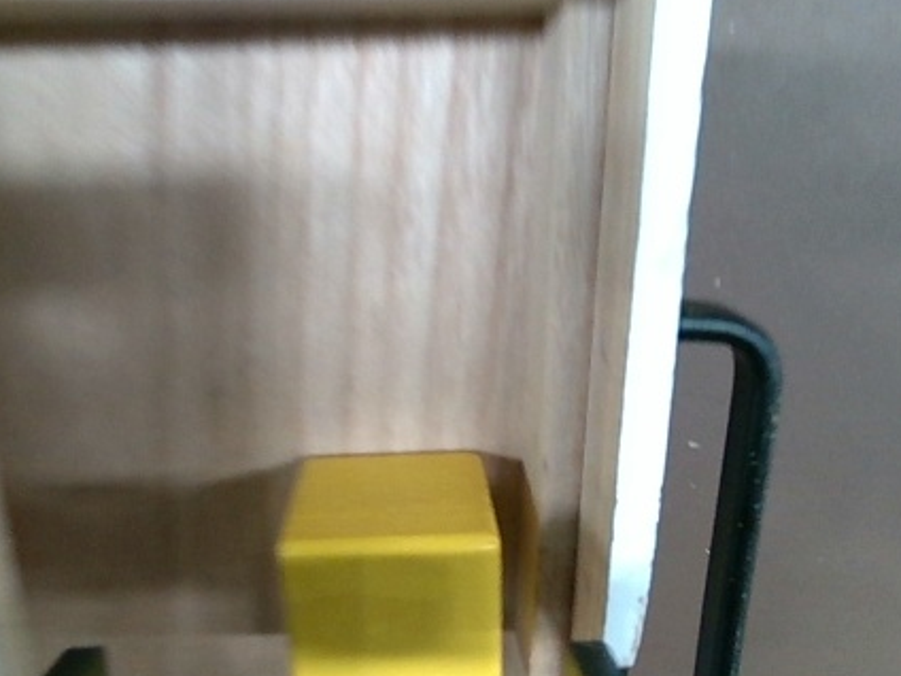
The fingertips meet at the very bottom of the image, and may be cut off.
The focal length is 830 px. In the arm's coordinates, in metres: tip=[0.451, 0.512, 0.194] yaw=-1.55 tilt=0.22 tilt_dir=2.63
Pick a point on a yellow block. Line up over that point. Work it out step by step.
Yellow block: pixel (389, 585)
Where the gripper would land: (341, 648)
Error right in the picture ≈ 0.010 m
Error up in the picture ≈ 0.015 m
Picture right, in the arm's axes = (cos(yaw), sin(yaw)) = (cos(-1.55), sin(-1.55)) = (0.021, -1.000)
Picture up, in the arm's axes = (-sin(yaw), cos(yaw)) = (1.000, 0.021)
Move = error right × picture right + error up × picture up = 0.010 × (0.021, -1.000) + 0.015 × (1.000, 0.021) = (0.015, -0.010) m
Target = tip + move = (0.451, 0.512) + (0.015, -0.010) = (0.466, 0.502) m
Length of the move = √(0.015² + (-0.010)²) = 0.018 m
Lined up to begin with (within 0.02 m)? 0.018 < 0.02, so yes
